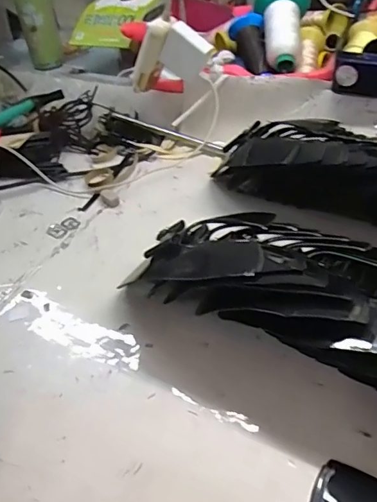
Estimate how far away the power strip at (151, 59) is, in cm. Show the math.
Edges: (161, 17), (137, 92)
Real size ~ 12.4 cm
Size in pixels = sqrt((161 - 137)**2 + (92 - 17)**2) = 79 px
Focal length ~ 460 px
Distance from the camera = focal length * real size / size in pixels = 460 * 12.4 / 79 = 72.2 cm
